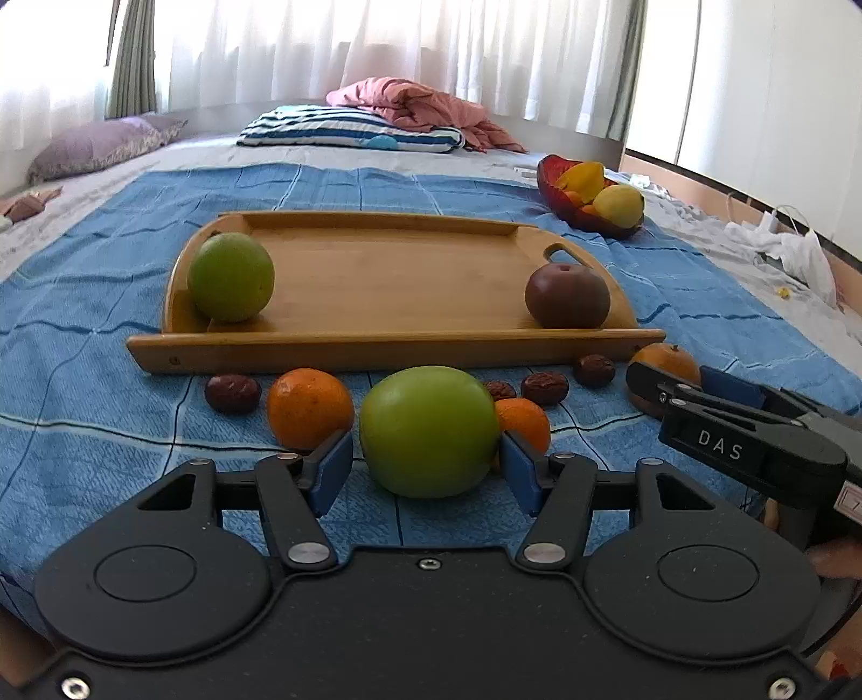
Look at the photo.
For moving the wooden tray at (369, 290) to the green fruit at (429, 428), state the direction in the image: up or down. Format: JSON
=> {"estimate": "down"}
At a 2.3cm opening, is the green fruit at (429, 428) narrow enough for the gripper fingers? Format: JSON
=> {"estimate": false}
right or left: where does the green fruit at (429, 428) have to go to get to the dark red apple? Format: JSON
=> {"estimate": "right"}
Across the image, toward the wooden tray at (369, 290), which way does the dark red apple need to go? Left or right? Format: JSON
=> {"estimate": "left"}
